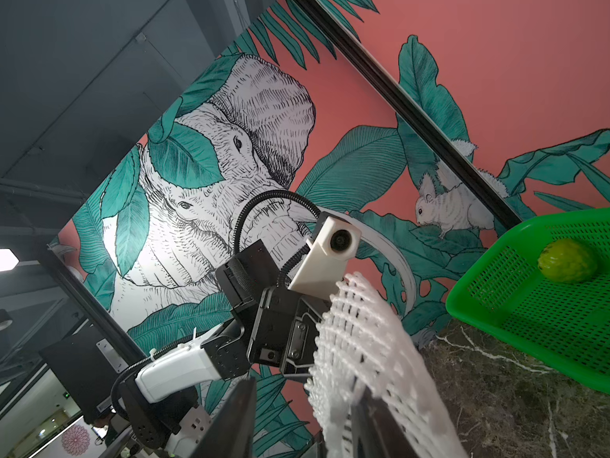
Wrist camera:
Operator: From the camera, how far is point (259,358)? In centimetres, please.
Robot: 23.5 centimetres, roughly.
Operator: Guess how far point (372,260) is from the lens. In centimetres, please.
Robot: I'd say 74.5 centimetres.
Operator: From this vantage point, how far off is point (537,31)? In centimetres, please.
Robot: About 41.2 centimetres.
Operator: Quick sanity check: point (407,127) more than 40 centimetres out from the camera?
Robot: yep
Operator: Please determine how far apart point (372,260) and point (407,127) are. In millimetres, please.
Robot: 361 millimetres or so.
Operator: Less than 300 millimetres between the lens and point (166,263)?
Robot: nope
